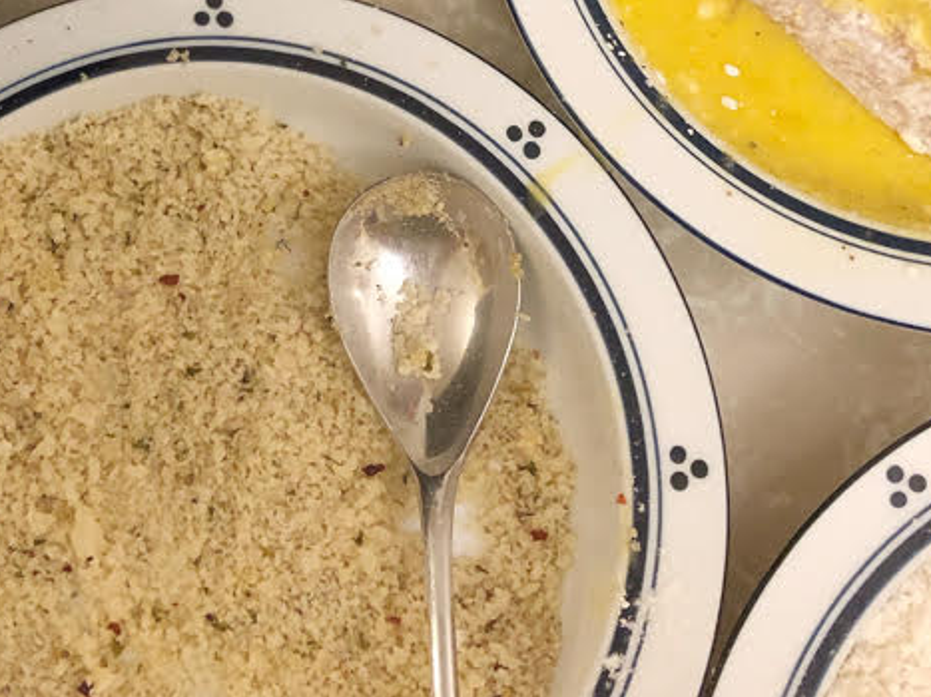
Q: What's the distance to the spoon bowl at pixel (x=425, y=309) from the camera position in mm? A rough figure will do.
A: 533 millimeters
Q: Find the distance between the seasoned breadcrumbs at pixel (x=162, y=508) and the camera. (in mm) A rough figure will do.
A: 541 millimeters
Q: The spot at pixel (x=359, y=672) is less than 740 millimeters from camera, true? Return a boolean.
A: True
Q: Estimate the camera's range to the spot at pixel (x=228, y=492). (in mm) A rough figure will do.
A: 540 millimeters
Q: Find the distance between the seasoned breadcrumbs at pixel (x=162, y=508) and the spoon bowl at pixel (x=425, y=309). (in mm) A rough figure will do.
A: 72 millimeters
